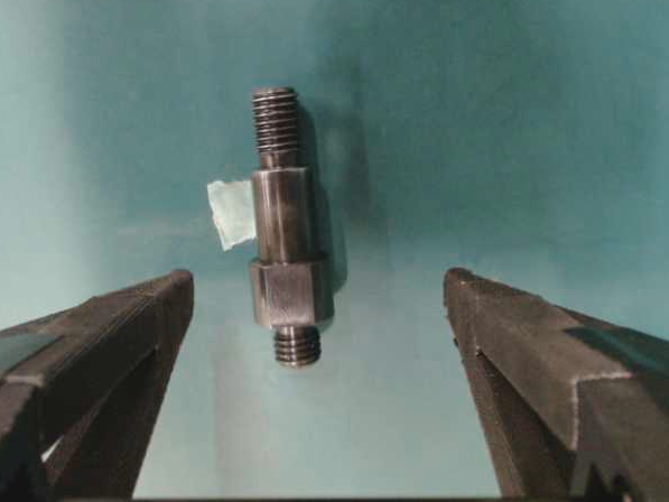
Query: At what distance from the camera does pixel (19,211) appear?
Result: 0.178 m
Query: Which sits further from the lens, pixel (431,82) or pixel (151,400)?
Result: Pixel (431,82)
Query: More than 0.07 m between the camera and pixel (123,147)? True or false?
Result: True
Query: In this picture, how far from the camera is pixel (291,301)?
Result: 0.169 m
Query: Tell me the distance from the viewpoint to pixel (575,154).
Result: 0.176 m
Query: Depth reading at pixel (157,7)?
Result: 0.167 m
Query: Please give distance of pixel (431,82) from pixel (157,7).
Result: 0.065 m
